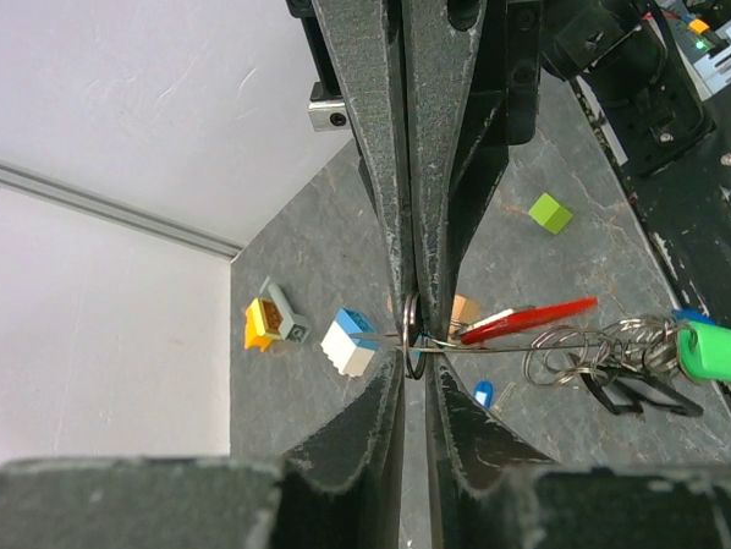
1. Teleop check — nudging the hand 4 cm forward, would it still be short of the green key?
no
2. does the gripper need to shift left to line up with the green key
no
